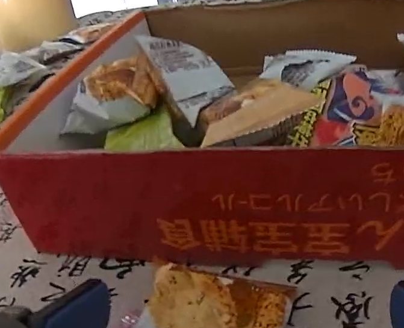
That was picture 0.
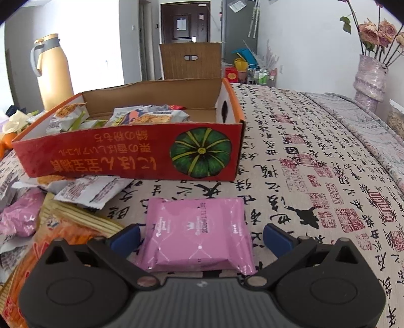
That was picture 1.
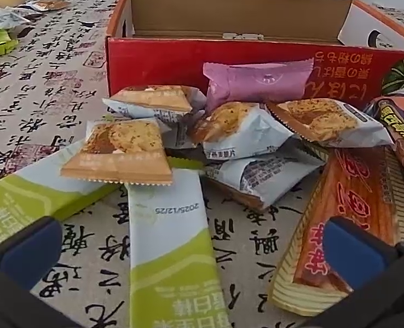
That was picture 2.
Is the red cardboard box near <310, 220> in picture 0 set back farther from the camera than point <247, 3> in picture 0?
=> No
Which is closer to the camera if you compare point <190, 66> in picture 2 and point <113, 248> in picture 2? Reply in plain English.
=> Pretty sure it's point <113, 248> in picture 2.
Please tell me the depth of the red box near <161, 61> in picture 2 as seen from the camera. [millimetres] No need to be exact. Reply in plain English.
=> 338 mm.
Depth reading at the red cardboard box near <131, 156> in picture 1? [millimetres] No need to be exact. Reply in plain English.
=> 184 mm or so.
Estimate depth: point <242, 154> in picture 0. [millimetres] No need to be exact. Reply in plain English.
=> About 166 mm from the camera.
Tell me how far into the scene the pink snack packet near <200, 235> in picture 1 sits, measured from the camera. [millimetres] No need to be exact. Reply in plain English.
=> Approximately 124 mm.
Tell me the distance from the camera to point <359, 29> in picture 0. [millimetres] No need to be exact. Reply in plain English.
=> Close to 343 mm.
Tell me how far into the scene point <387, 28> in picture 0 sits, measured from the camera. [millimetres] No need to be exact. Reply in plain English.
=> Roughly 335 mm.
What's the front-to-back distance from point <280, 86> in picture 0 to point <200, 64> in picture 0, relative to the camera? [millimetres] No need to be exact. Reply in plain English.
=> Roughly 51 mm.
